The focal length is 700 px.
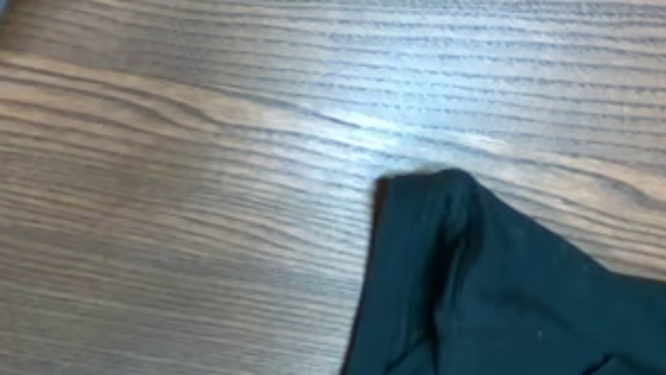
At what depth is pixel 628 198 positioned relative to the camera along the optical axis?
1.056 ft

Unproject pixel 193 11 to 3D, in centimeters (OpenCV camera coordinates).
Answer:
(-5.8, -7.2, 29.7)

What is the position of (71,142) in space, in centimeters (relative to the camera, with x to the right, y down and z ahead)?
(-11.1, -1.9, 29.5)

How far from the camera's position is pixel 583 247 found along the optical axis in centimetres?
32.1

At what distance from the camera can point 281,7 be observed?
0.300 m

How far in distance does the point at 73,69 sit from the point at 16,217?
0.068 m

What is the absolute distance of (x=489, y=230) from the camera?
304mm

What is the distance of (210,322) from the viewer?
30.6 centimetres

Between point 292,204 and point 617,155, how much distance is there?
148 millimetres

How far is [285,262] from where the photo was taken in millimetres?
307

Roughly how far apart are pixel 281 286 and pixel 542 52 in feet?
0.503

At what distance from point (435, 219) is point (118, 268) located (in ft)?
0.460

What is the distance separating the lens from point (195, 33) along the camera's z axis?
29.7 centimetres

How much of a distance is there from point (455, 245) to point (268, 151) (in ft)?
0.299

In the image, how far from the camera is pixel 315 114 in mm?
305

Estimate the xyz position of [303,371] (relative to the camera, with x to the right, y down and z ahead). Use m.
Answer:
(-0.014, 0.084, 0.311)

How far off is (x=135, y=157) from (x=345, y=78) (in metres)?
0.096

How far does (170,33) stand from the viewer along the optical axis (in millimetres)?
296
